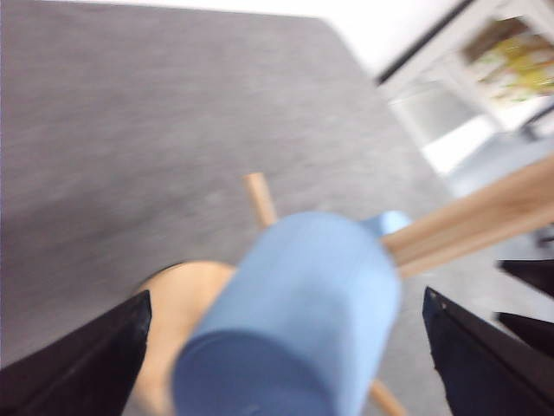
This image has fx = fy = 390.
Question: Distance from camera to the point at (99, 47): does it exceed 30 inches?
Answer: no

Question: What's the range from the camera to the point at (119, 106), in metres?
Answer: around 0.436 metres

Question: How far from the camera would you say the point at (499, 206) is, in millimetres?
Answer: around 165 millimetres

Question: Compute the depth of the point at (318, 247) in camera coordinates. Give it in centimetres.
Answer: around 17.5 centimetres

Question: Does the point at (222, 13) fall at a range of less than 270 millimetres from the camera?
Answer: no

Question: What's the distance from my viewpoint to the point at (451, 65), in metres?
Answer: around 1.415 metres

